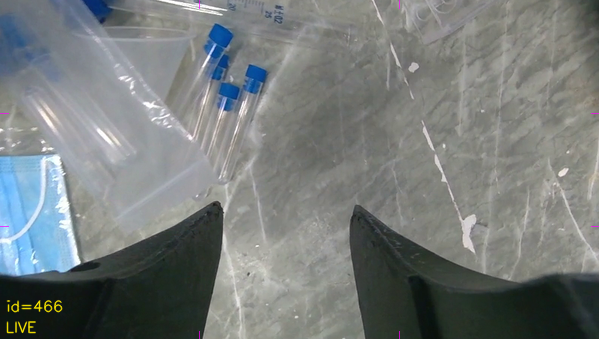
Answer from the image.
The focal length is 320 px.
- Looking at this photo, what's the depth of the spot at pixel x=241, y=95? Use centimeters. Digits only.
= 22.1
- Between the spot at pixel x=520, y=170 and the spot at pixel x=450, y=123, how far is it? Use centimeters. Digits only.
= 6.8
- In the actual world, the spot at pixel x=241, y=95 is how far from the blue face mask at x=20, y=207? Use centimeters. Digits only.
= 18.0
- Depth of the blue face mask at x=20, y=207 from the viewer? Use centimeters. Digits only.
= 23.0
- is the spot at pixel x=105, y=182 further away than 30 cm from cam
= no
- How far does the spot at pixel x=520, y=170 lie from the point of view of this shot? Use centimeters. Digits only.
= 24.1
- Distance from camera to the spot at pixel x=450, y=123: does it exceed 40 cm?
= no
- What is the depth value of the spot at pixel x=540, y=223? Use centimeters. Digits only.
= 25.0
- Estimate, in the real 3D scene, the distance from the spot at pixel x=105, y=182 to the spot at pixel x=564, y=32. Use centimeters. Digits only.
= 34.1
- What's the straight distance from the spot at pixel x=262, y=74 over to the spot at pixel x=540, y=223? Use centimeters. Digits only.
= 24.0
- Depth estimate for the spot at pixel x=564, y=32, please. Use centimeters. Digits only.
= 22.3
